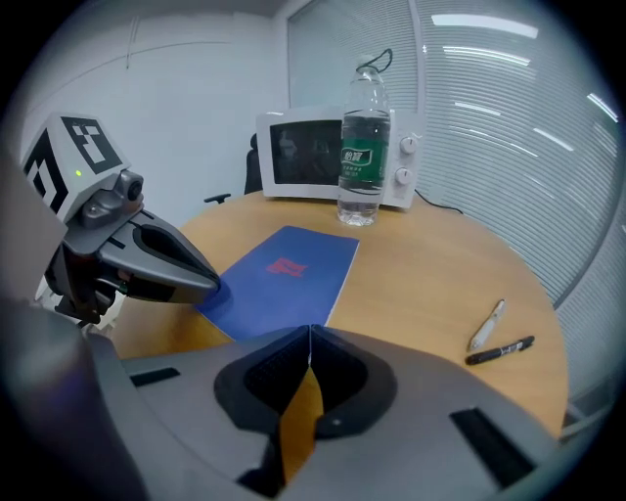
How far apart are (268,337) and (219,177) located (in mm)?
1433

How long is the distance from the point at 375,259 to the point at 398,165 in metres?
0.269

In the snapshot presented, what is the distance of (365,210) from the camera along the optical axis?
27.5 cm

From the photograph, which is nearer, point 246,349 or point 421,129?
point 246,349

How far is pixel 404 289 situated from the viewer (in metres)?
0.158

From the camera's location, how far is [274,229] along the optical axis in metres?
0.283

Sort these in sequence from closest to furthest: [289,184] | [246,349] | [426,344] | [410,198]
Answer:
[246,349]
[426,344]
[410,198]
[289,184]

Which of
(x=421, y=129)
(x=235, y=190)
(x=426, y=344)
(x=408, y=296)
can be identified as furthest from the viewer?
(x=235, y=190)

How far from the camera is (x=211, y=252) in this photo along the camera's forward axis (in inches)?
8.62

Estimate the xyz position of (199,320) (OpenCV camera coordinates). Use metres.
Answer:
(-0.117, 0.071, 0.121)

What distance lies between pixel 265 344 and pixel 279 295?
7.8 centimetres

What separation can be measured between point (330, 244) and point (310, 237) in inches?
1.53

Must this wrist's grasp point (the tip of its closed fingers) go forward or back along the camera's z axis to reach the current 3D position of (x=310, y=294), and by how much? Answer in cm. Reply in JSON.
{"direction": "forward", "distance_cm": 4.9}

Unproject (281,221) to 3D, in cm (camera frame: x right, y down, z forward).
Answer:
(-6.9, -6.5, 31.4)

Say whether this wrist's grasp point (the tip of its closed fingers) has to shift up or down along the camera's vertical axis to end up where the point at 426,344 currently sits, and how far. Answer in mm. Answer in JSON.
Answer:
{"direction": "down", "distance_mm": 33}

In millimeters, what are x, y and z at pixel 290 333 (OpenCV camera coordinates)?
(-17, 59, 98)

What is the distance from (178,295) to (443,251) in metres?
0.371

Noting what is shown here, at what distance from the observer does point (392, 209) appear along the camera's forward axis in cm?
39.1

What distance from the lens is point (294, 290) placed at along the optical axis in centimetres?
16.0

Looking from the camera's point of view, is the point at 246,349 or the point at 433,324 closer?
the point at 246,349

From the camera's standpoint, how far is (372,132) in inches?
7.57

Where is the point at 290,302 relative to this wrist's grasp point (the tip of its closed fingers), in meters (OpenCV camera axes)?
(-0.017, 0.000, 0.039)

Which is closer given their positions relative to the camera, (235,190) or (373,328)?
(373,328)

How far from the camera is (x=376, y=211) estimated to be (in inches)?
11.36

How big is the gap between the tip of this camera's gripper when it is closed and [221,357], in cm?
6.4

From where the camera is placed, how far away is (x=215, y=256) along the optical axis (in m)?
0.211

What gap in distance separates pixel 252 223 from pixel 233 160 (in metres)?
1.207
